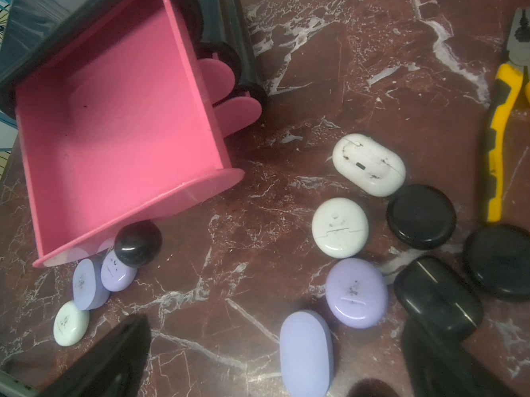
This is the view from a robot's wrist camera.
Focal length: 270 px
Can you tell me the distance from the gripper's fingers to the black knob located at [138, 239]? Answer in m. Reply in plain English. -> The black knob located at [138, 239] lies roughly 0.126 meters from the fingertips.
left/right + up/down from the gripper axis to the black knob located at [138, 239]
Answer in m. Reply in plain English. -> The sideways and vertical offset from the gripper's axis to the black knob located at [138, 239] is 0.092 meters to the left and 0.030 meters down.
